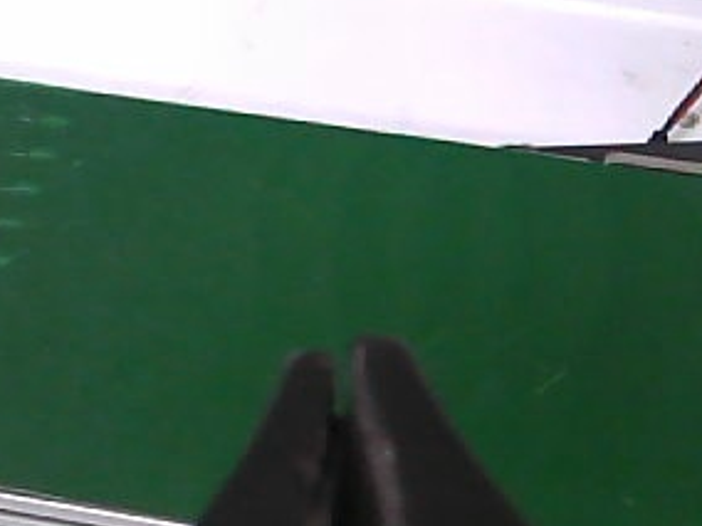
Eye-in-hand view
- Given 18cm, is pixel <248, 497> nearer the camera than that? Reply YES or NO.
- YES
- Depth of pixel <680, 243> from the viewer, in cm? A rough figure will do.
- Approx. 39cm
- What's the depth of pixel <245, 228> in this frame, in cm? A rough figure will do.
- Approx. 39cm
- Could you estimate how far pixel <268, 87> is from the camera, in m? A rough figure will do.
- Approx. 0.51m
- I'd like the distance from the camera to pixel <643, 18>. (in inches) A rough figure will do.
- Approx. 22in
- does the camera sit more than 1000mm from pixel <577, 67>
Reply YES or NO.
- NO
